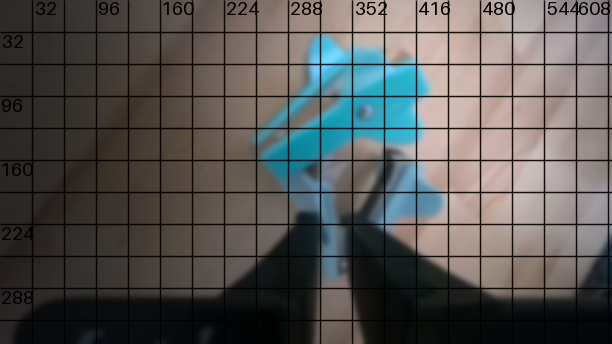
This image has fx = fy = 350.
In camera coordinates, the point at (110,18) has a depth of 3.7in.
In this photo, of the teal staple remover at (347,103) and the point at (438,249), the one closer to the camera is the teal staple remover at (347,103).
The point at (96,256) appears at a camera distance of 4.1in.
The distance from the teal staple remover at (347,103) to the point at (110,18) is 2.7in.
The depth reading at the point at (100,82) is 3.8in.
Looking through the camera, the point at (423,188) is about 4.9in away.
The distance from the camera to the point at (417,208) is 5.0in.
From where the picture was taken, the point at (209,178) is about 4.6in away.
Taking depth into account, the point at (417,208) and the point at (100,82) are 4.3in apart.
